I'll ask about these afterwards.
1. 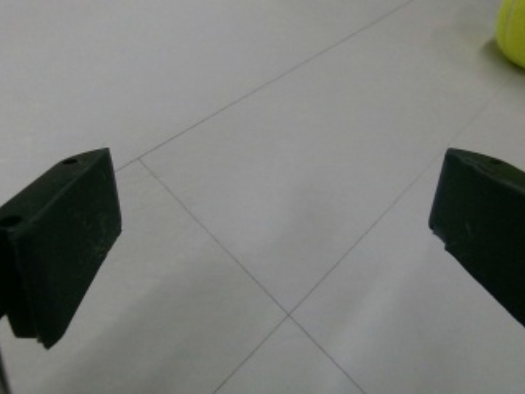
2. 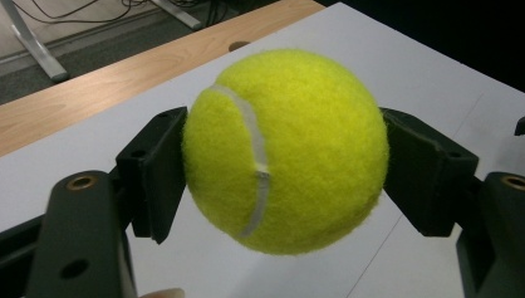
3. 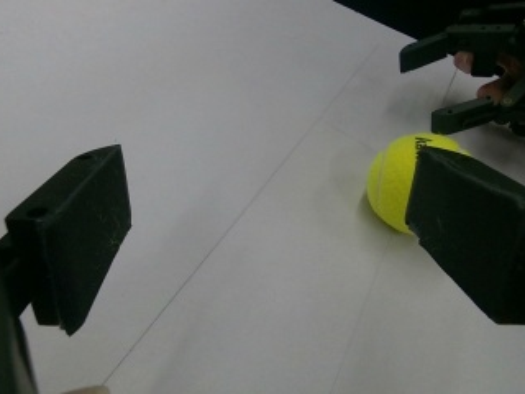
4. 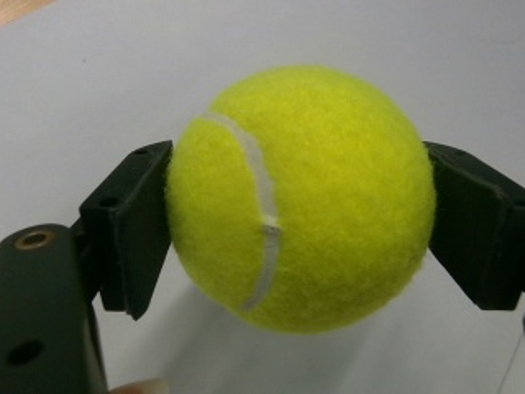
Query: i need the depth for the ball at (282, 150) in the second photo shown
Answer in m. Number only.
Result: 0.063
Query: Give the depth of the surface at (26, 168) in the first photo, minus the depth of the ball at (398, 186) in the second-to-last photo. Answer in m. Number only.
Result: -0.072
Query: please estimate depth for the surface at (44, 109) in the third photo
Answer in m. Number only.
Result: 0.243
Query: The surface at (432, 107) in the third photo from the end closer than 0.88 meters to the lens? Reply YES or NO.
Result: YES.
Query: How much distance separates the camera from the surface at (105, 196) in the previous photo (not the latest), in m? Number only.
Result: 0.088
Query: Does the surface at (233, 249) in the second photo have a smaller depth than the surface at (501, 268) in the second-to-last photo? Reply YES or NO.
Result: NO.
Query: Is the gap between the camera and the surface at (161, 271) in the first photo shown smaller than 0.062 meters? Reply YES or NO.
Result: NO.
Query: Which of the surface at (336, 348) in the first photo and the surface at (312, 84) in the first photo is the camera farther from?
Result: surface at (312, 84) in the first photo
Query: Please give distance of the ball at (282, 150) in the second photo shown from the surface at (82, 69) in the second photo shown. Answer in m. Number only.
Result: 1.636
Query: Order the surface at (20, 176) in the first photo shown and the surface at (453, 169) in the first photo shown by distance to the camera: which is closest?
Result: surface at (453, 169) in the first photo shown
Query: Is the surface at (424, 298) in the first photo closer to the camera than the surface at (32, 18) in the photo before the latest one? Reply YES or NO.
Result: YES.
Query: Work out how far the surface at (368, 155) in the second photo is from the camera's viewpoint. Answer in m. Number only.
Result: 0.068
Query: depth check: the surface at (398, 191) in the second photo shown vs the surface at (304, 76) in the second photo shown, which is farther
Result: surface at (398, 191) in the second photo shown
